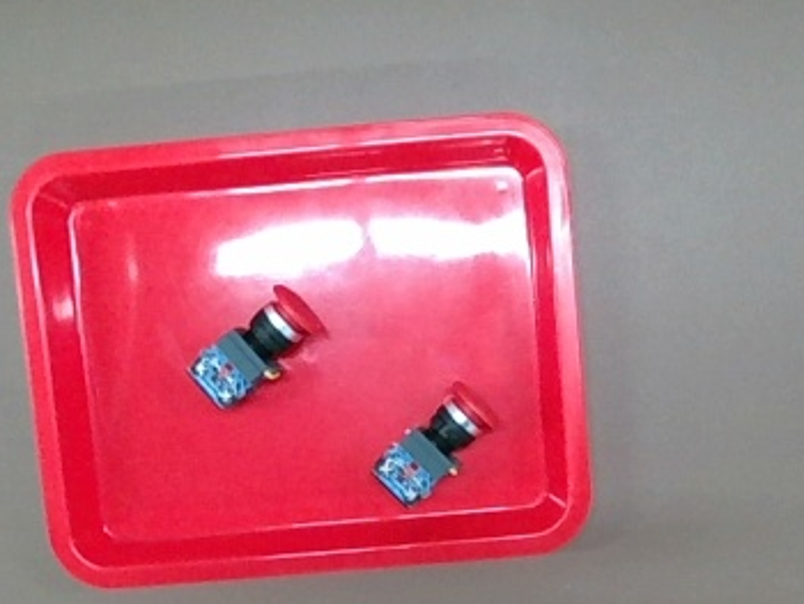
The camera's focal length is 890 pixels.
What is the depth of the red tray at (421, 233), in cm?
53.4
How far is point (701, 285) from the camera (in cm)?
55.5
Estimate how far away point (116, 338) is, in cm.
55.7
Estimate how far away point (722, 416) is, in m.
0.562
